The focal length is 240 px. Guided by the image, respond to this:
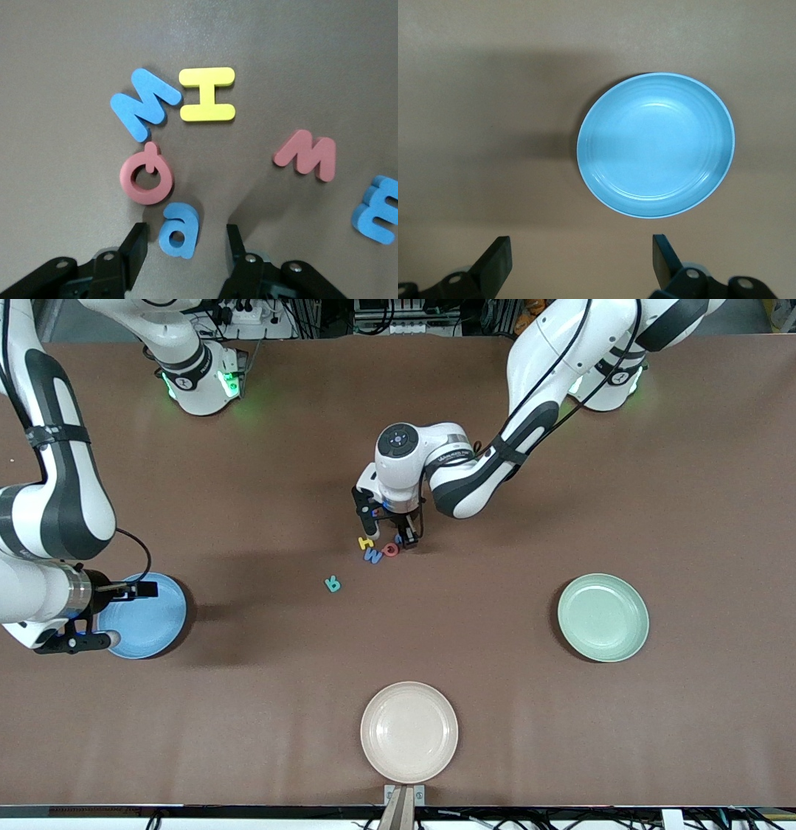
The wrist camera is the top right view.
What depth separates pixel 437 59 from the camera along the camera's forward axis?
29.2cm

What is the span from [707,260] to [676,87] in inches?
11.56

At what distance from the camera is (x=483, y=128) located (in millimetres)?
323

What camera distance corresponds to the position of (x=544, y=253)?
1.321 feet

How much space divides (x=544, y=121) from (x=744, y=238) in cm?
35.6

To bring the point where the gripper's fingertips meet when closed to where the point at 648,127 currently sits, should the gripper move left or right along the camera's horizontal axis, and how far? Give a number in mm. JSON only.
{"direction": "right", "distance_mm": 76}

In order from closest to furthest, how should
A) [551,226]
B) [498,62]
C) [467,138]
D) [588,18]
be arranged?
[588,18] → [498,62] → [467,138] → [551,226]

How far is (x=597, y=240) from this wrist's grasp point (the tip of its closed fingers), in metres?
0.242

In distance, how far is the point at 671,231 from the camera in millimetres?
378

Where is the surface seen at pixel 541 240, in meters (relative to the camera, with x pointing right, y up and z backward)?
(-0.092, -0.147, -0.392)

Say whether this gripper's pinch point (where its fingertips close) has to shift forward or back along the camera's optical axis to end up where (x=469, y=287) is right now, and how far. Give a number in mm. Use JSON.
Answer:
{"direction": "back", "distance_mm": 66}

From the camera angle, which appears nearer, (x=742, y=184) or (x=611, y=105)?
(x=611, y=105)

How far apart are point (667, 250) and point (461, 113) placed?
0.307 meters

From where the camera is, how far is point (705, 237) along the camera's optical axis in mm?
380

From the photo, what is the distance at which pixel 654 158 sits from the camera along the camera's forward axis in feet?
1.077

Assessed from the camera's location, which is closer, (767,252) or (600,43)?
(600,43)

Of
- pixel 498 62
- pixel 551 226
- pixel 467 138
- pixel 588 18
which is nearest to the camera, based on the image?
pixel 588 18

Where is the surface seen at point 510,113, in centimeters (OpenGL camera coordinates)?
(-11.5, 4.9, -31.5)

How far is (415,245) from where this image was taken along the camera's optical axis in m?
0.404

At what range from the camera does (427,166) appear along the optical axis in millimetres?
347

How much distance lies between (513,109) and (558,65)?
0.270ft

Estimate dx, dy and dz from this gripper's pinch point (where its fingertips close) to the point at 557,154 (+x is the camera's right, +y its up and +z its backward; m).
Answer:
(-0.047, 0.055, -0.171)

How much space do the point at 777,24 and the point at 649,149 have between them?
0.655 ft

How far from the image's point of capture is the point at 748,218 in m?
0.364

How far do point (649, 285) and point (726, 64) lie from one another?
37.2 cm

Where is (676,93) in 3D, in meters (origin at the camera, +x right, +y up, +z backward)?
(0.095, 0.069, -0.294)
